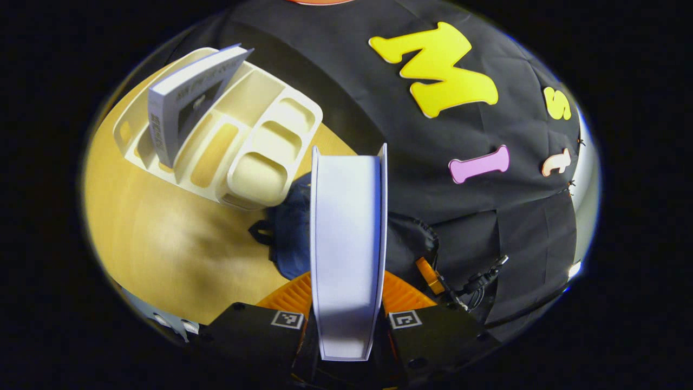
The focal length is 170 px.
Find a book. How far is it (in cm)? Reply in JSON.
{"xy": [347, 243], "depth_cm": 9.2}
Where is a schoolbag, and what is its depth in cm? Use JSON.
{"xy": [290, 233], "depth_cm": 37.3}
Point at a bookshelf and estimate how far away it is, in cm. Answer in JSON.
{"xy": [232, 146], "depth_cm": 31.4}
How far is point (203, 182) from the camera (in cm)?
26.8
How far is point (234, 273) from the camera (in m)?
0.288
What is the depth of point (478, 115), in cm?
35.0
